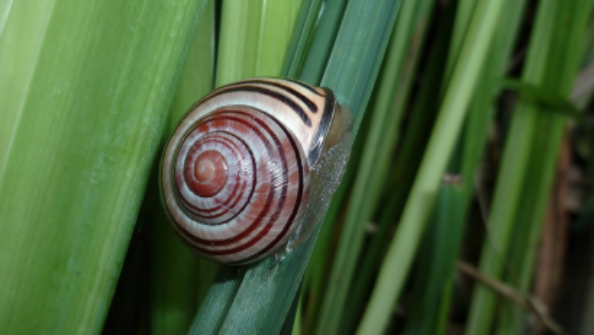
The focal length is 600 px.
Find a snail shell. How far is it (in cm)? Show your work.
Location: (254, 167)
Endpoints: (181, 235), (332, 94)
Span in pixels = √((332 − 181)² + (235 − 94)²) = 207 px
True span ≈ 2.1 cm
Distance from the camera = focal length × true span / span in pixels = 600 × 2.1 / 207 = 6.1 cm
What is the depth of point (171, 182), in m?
0.06
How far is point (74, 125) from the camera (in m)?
0.06
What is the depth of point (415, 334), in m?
0.09
